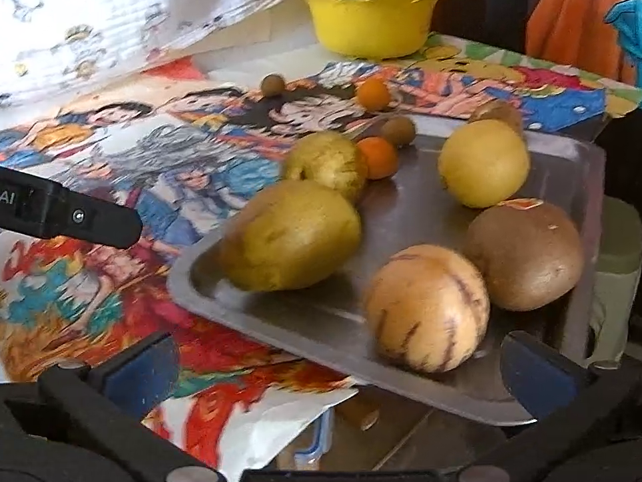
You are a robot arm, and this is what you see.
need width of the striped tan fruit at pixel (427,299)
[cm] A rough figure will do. 5 cm
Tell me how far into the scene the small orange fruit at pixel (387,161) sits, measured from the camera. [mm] 352 mm
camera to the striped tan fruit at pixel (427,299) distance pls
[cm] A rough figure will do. 18 cm
